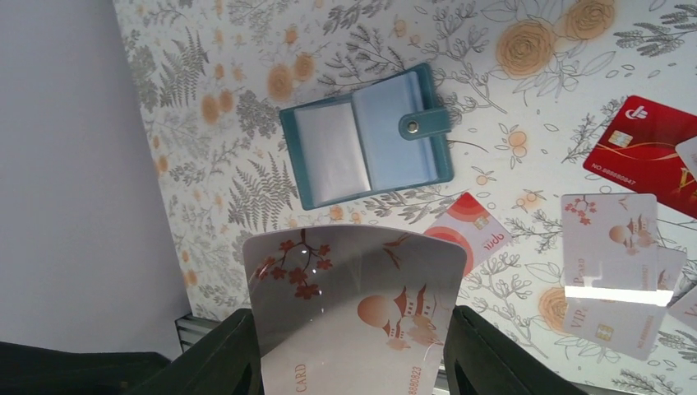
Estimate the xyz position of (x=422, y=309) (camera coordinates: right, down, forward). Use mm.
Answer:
(20, 31, 100)

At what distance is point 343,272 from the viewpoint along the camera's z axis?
0.09 meters

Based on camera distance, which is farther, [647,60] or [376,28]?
[376,28]

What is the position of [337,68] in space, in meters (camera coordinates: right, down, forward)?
(-0.013, -0.134, 0.357)

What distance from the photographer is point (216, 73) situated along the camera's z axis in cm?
47.2

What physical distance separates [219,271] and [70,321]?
25.2cm

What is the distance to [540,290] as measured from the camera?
0.28 meters

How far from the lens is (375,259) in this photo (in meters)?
0.09

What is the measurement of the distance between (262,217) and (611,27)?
40.2cm

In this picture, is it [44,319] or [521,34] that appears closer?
[521,34]

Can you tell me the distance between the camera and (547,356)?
0.950ft

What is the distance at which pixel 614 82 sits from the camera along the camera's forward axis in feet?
0.76

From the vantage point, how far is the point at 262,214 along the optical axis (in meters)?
0.47

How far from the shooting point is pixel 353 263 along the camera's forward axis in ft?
0.30

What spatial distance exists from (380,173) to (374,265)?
0.807 ft

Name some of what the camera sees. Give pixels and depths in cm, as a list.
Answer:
- held card (353,288): 9.6 cm

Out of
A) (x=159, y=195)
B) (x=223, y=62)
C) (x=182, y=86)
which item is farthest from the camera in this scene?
(x=159, y=195)

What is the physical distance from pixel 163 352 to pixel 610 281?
72.5 centimetres
